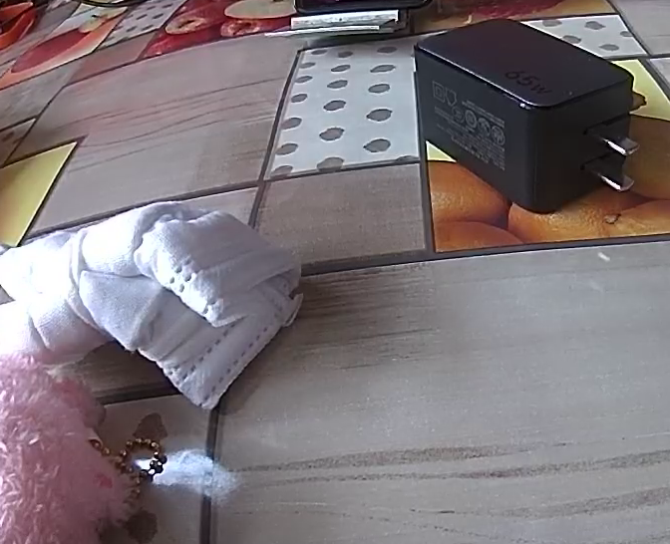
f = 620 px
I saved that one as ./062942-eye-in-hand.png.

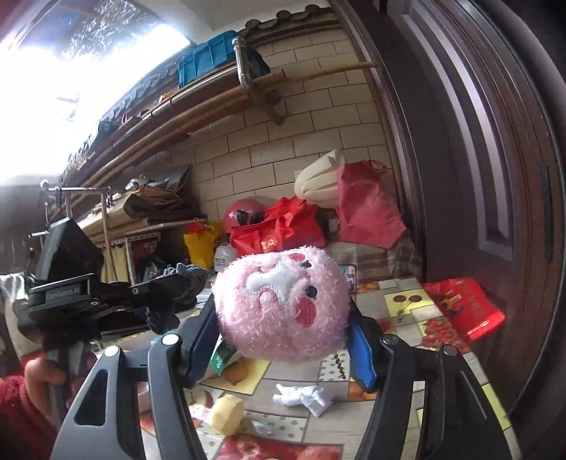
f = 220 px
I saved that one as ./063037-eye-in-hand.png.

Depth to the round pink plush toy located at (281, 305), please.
Looks like 9.0 cm.
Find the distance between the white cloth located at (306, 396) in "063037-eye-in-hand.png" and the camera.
About 24.3 cm from the camera.
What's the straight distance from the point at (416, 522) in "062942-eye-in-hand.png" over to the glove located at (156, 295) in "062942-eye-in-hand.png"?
Estimated: 7.3 cm.
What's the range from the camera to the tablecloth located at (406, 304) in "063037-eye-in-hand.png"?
I'd estimate 48.7 cm.
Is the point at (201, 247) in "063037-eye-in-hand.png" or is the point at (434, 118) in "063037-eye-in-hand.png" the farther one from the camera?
The point at (201, 247) in "063037-eye-in-hand.png" is the more distant one.
